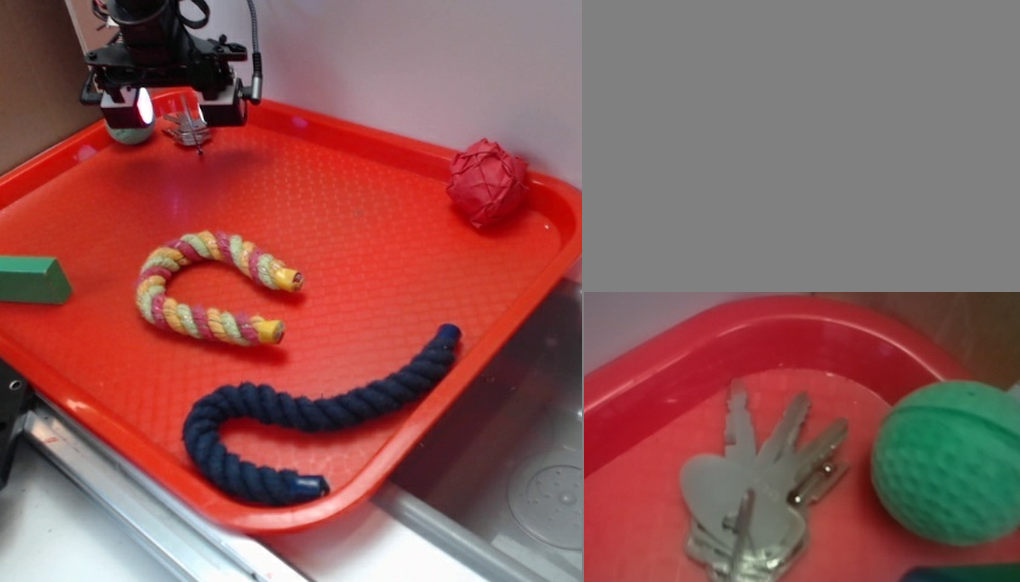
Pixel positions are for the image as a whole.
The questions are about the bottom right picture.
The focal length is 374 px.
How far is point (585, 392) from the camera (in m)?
0.098
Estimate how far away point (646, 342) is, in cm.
10.7
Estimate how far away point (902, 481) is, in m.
0.086
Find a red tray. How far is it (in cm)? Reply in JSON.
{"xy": [641, 385], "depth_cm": 10.2}
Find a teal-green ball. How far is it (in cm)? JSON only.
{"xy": [958, 463], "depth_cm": 7.6}
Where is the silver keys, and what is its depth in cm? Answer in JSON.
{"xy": [747, 503], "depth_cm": 10.1}
